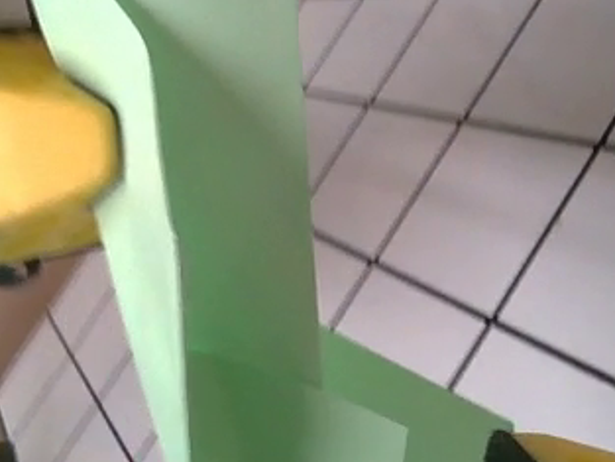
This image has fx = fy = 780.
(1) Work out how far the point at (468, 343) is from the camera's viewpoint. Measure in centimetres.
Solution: Approximately 38.2 centimetres.
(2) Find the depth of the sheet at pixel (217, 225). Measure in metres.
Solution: Approximately 0.148 metres.
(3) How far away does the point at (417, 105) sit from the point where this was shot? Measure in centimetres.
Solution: Approximately 51.0 centimetres.
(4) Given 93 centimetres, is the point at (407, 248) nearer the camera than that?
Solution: Yes.
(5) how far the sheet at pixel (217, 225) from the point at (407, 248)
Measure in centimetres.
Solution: Approximately 30.8 centimetres.
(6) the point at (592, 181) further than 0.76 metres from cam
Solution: No.
